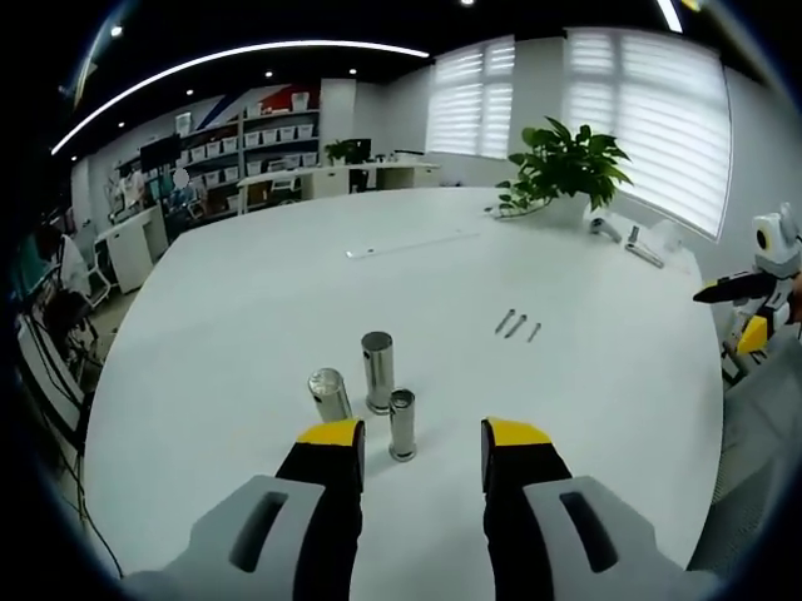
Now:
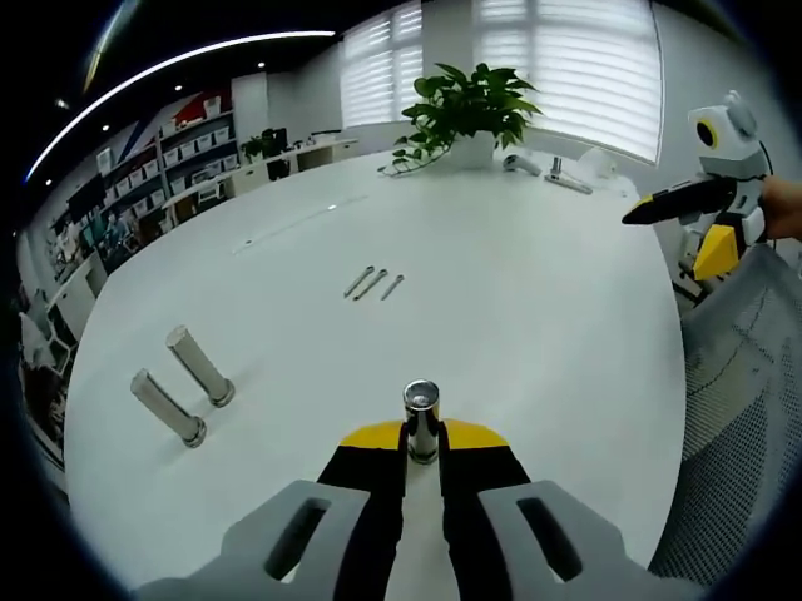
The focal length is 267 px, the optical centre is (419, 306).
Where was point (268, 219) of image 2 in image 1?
[383, 232]
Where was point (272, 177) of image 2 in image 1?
[352, 184]
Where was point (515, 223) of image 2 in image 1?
[610, 291]
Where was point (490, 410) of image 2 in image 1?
[608, 437]
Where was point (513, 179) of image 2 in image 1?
[597, 242]
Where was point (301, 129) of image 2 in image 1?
[384, 143]
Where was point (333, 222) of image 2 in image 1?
[457, 254]
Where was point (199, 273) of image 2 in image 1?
[315, 266]
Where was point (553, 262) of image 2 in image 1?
[640, 332]
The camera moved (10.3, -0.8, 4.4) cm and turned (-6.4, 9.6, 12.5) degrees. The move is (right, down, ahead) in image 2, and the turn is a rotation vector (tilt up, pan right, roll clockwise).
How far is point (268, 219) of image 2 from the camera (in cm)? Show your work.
In image 1: (383, 232)
Lens distortion: too large to triangulate
Depth by eye ≈ 45.3 cm
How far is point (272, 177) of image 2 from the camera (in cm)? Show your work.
In image 1: (352, 184)
Lens distortion: too large to triangulate
Depth by eye ≈ 283.3 cm
